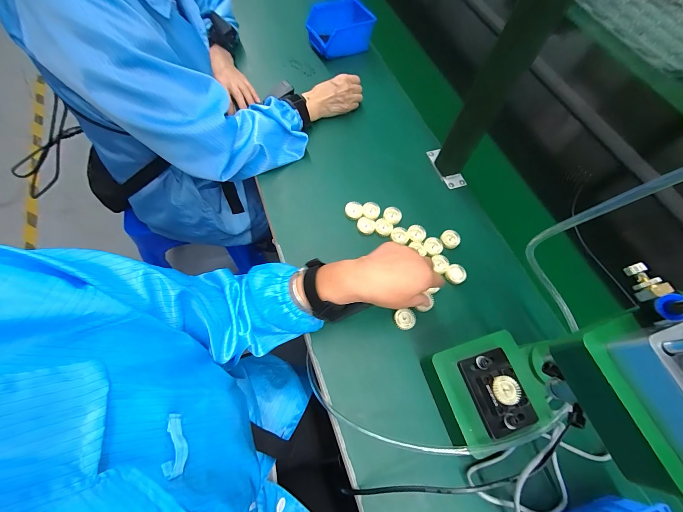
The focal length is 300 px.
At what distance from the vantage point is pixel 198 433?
0.253 meters

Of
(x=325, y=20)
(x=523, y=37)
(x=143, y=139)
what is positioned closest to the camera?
(x=523, y=37)

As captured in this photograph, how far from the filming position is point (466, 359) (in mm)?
394

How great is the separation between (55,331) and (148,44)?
395 mm

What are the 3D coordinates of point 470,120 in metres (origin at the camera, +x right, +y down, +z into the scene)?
(0.219, -0.230, 0.503)

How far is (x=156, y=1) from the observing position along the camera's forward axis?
40.5cm

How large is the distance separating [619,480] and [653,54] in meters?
1.059

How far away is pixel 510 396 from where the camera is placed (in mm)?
358

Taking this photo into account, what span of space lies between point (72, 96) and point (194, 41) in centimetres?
20.1

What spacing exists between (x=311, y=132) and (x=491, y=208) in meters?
0.397

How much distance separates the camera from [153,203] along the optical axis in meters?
0.634

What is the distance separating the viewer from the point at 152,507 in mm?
183

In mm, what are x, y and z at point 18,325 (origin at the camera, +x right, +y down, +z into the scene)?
(-185, 40, 169)

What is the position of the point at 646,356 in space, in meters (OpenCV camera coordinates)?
(0.178, 0.059, 0.173)

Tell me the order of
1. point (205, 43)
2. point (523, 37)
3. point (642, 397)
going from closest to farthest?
point (642, 397) → point (523, 37) → point (205, 43)

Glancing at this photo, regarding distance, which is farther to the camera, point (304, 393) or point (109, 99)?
point (304, 393)

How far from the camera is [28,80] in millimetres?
550

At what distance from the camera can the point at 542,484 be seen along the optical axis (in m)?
0.377

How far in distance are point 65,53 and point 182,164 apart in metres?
0.174

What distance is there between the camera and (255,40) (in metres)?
0.969

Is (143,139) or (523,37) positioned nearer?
(523,37)

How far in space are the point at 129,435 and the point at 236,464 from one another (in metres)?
0.129

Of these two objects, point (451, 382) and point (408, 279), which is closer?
point (408, 279)
